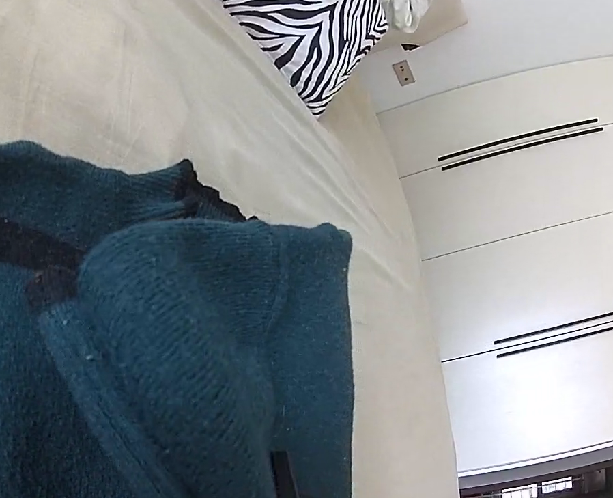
Operator: Say whether the surface at (433, 305) sits closer to the lens than the surface at (143, 21) does. Answer in JSON.
Robot: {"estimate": false}
Operator: Estimate the distance between the camera and the surface at (333, 84). (Unit: cm) Roughly is fine. Answer in JSON.
Robot: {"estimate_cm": 66}
Operator: Next, the distance between the surface at (368, 292) and the surface at (68, 365). (Unit: cm) Roughly is fine. Answer in JSON.
Robot: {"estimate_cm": 50}
Operator: How far is the surface at (583, 413) from where the picture was taken, in cm? Roughly is fine. Answer in JSON.
Robot: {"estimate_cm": 142}
